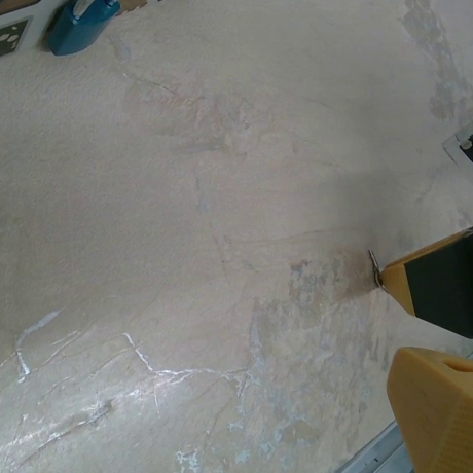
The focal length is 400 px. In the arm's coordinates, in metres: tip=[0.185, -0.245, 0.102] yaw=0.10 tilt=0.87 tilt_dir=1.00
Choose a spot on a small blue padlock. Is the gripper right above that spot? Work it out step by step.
Small blue padlock: at (85, 21)
Going straight down, the gripper lands at: (58, 339)
Gap right in the picture ≈ -0.010 m, ignoring height (the point only appears right of the landing spot because of the viewpoint)
Gap up in the picture ≈ 0.119 m
Picture right, in the arm's axes = (cos(yaw), sin(yaw)) = (cos(0.10), sin(0.10)) = (0.995, 0.100)
Picture up, in the arm's axes = (-sin(yaw), cos(yaw)) = (-0.100, 0.995)
Move = gap right · picture right + gap up · picture up = -0.010 · (0.995, 0.100) + 0.119 · (-0.100, 0.995) = (-0.022, 0.117) m
Target = tip + move = (0.185, -0.245) + (-0.022, 0.117) = (0.163, -0.128) m
Length of the move = √((-0.022)² + 0.117²) = 0.119 m
Lined up (within 0.02 m)? 0.119 ≥ 0.02, so no
